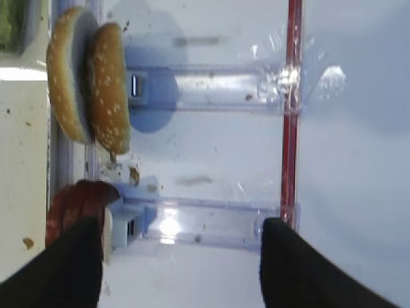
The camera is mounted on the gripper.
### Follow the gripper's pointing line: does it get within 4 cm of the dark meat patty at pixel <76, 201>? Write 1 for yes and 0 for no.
0

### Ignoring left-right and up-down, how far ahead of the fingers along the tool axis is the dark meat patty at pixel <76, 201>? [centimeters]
14.8 cm

